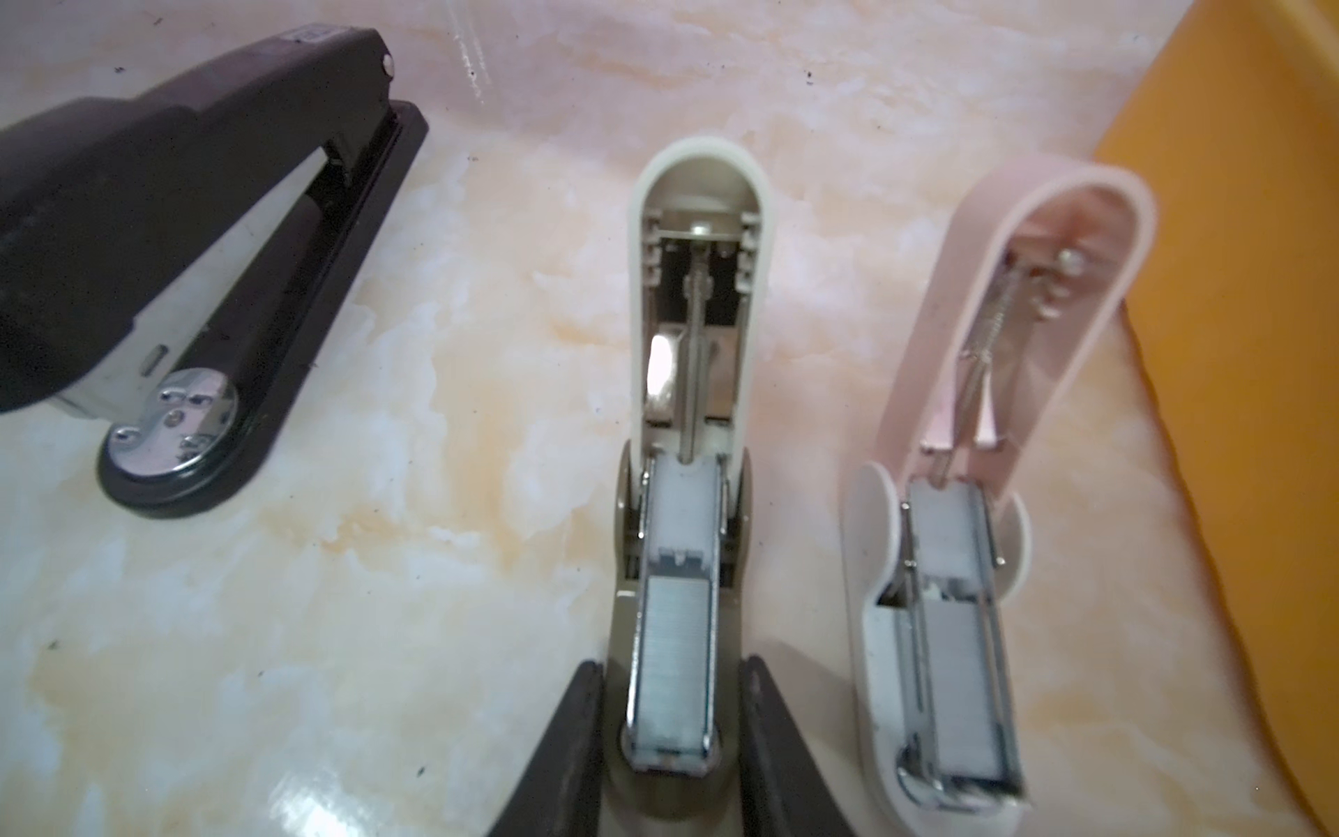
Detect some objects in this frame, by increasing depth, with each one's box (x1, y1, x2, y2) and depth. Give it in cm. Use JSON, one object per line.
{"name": "pink stapler", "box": [841, 156, 1156, 837], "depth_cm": 7.1}
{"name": "black stapler", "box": [0, 24, 427, 517], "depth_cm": 10.6}

